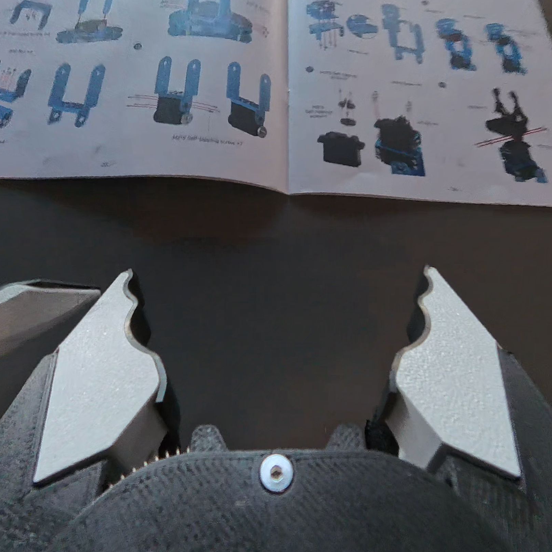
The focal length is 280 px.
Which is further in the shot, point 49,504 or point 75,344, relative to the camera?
point 75,344

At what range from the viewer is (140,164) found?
0.511ft

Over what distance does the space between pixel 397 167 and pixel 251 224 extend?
0.10 m

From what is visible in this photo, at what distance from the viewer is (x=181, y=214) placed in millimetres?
158

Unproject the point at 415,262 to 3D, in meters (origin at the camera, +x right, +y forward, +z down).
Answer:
(0.081, 0.157, -0.008)

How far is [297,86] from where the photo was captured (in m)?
0.19

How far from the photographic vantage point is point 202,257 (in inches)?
5.95

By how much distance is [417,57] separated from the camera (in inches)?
7.99

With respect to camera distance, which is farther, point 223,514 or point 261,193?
point 261,193

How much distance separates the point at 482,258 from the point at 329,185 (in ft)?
0.33

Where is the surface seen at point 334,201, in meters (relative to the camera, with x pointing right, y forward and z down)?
(0.036, 0.166, -0.045)

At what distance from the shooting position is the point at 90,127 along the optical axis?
0.17 meters

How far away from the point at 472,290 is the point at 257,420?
13.7cm

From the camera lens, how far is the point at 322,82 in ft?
0.62

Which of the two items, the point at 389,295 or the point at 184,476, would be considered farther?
the point at 389,295

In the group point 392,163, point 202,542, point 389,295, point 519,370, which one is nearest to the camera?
point 202,542

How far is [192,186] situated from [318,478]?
0.16m

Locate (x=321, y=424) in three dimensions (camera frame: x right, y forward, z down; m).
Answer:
(0.022, 0.131, 0.071)

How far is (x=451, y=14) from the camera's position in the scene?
22.0cm

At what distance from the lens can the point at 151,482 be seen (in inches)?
1.92

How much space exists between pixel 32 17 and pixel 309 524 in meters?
0.31

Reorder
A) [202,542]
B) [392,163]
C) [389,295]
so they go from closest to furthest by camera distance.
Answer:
[202,542] < [389,295] < [392,163]

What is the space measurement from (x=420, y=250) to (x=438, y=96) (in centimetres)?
12.0
